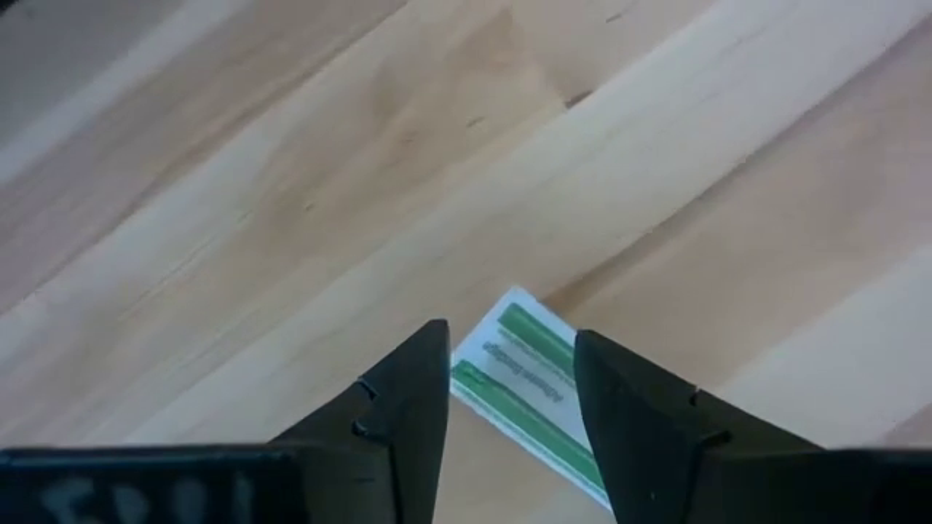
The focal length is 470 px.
the green-and-white strip less than 1 cm from the end effector fingertips
Return a boolean. false
